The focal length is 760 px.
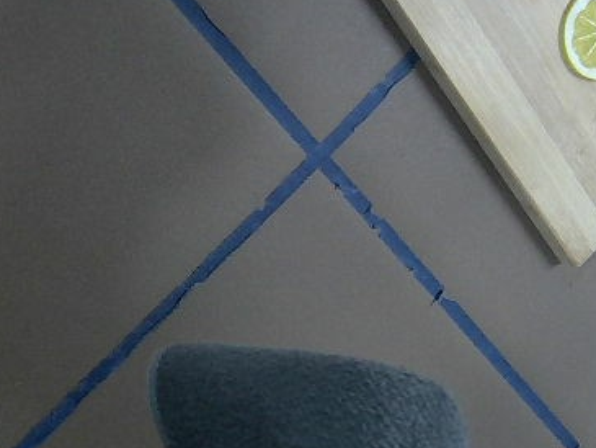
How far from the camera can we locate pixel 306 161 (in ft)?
1.455

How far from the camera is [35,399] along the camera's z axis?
1.369 feet

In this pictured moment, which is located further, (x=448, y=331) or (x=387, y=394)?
(x=448, y=331)

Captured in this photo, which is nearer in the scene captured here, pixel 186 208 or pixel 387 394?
pixel 387 394

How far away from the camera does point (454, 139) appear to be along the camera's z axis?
1.558 ft

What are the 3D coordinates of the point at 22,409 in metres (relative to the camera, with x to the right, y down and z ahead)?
(-0.149, 0.100, 0.416)

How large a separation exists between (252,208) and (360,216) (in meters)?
0.068

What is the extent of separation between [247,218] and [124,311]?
3.37 inches

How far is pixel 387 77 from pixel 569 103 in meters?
0.124

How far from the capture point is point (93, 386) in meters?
0.426

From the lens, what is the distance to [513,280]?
508mm

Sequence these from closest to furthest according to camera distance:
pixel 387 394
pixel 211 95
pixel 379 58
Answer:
1. pixel 387 394
2. pixel 211 95
3. pixel 379 58

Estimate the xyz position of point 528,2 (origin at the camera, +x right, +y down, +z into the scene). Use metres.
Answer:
(0.140, -0.134, 0.457)

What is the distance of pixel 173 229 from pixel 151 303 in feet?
0.143

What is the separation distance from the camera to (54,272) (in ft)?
1.341

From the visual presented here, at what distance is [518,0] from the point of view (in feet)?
1.491

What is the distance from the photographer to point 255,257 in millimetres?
444

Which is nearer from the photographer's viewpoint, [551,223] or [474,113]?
[474,113]

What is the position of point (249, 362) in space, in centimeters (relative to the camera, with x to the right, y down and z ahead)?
(-1.2, 3.4, 18.9)

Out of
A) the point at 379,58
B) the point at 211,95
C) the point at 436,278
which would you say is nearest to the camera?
the point at 211,95

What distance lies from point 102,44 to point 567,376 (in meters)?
0.385

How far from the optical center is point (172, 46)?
40.7 centimetres

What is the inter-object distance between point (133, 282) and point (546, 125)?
27.2 cm
